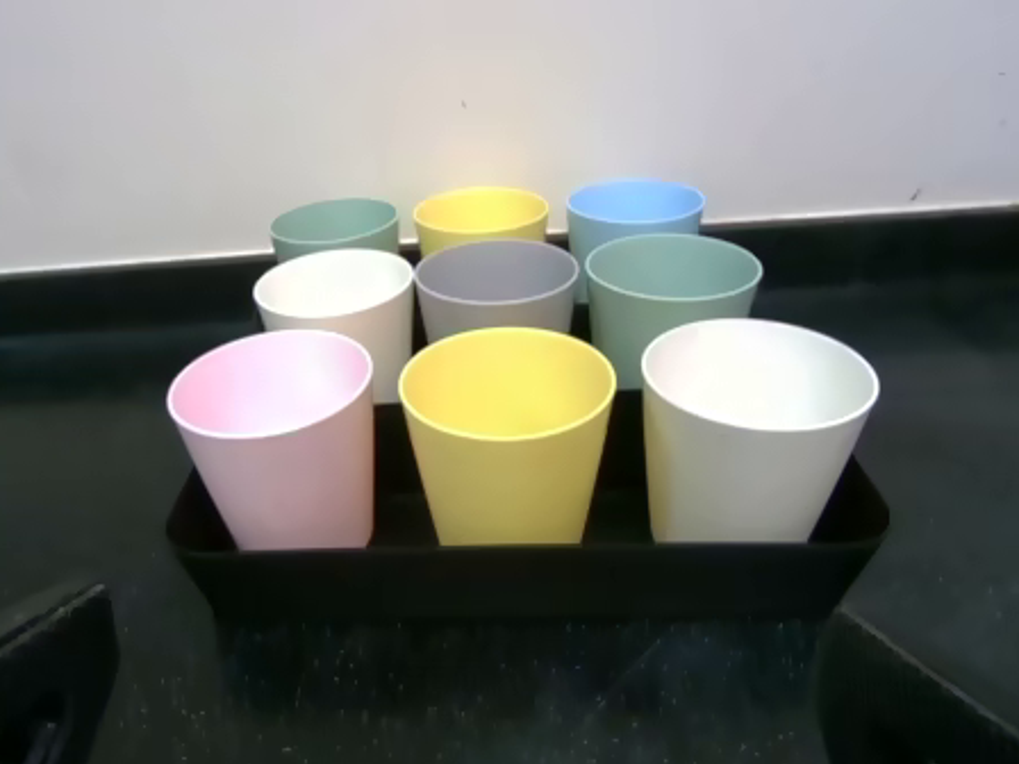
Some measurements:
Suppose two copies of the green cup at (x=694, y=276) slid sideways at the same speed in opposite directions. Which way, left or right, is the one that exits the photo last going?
left
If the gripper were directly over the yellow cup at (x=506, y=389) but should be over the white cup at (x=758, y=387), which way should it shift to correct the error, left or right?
right
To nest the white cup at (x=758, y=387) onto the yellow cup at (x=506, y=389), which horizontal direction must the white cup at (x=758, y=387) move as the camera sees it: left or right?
left
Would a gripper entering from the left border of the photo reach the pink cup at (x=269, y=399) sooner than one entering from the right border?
yes
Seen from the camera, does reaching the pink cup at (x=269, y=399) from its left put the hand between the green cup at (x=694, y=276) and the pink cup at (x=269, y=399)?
no
